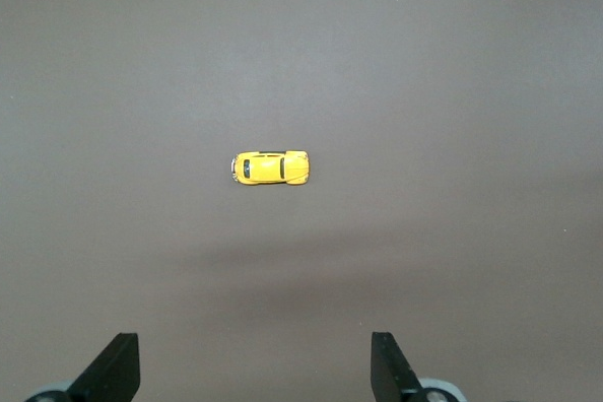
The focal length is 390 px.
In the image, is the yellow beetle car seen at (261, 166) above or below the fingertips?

above

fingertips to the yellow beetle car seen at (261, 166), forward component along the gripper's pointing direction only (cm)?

38.7 cm

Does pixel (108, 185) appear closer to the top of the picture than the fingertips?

yep

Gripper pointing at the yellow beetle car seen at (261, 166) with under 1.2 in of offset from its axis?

nope

